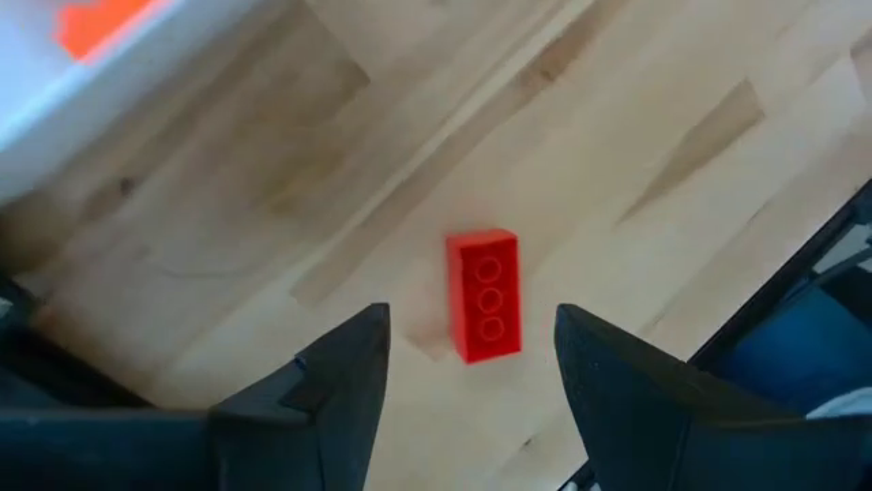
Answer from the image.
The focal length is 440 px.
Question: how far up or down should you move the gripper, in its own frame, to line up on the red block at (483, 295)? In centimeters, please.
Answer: 4.4 down

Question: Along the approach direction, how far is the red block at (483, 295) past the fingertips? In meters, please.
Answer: 0.110

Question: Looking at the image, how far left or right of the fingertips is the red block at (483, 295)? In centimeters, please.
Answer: 1.2 to the right

